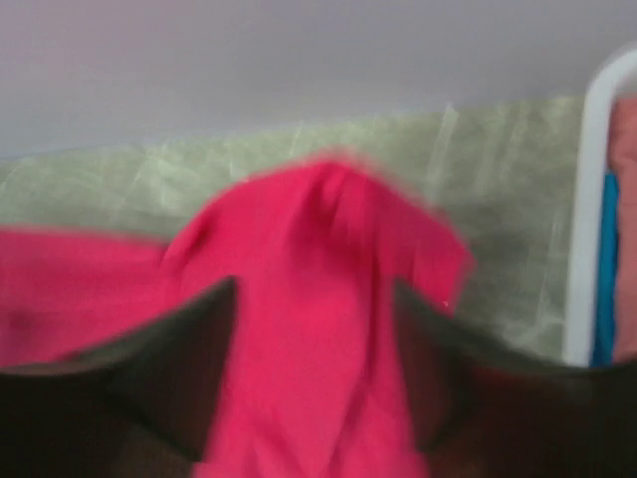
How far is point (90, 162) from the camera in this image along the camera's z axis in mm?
525

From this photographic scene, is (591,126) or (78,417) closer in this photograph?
(78,417)

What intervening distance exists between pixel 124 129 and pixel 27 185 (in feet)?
0.723

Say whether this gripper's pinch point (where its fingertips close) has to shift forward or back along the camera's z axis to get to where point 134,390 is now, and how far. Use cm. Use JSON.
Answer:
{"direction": "back", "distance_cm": 8.3}

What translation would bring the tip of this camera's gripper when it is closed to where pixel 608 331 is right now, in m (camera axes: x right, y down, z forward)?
(0.167, 0.036, 0.073)

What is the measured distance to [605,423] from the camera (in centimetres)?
3.5

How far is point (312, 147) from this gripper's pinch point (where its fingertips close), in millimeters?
282

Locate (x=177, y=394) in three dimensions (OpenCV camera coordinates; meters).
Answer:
(-0.032, 0.034, 0.084)

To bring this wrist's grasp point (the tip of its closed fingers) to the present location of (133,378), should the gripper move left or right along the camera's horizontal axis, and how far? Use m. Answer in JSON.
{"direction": "left", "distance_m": 0.027}

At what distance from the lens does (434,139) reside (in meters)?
0.363

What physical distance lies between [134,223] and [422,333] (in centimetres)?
47.8

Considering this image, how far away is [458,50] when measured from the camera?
0.968 feet

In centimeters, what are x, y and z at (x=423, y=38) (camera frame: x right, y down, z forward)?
(7.0, -14.4, 28.2)

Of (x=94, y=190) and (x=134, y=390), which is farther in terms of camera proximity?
(x=94, y=190)

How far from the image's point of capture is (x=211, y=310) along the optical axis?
0.109 metres

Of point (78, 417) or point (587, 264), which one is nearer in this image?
point (78, 417)

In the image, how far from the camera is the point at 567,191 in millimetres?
322

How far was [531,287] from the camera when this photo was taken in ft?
1.070

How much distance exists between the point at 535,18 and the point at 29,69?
41.1 cm

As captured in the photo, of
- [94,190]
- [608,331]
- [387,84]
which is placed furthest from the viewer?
[94,190]

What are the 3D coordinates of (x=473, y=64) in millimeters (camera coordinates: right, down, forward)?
(118, -140, 314)

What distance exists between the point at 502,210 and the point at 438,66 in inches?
5.25

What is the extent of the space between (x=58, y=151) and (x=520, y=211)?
59.7cm

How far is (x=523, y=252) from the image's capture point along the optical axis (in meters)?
0.331

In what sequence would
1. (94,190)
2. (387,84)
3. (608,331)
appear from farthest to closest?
1. (94,190)
2. (387,84)
3. (608,331)

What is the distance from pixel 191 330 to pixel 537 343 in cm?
31.6

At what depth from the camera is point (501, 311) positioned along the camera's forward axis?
33.3cm
